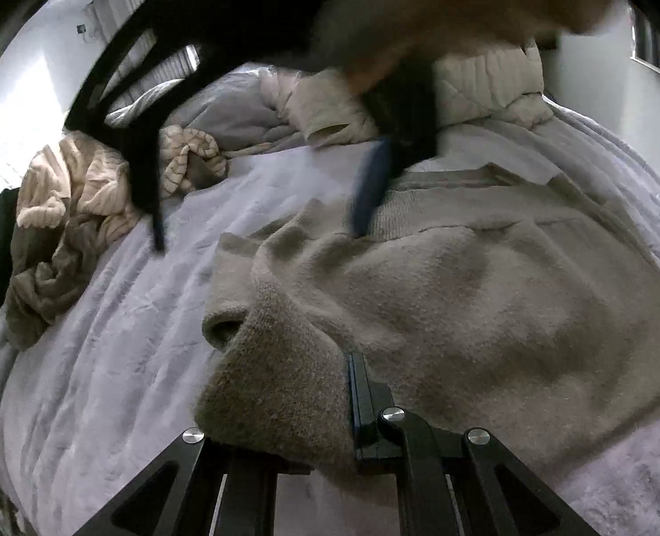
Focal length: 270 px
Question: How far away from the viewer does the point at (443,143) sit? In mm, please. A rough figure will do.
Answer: 337 mm

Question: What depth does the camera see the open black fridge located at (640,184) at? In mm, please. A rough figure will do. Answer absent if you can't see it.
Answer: absent

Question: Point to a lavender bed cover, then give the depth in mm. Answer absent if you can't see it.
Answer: (112,342), 242 mm

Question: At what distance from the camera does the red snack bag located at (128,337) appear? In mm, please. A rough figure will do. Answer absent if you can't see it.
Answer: absent

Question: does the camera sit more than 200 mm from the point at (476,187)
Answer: Yes

